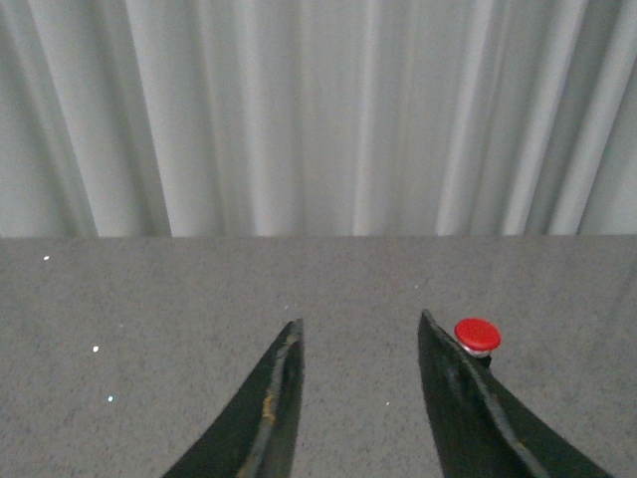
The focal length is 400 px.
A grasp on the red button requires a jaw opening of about 3.7cm.
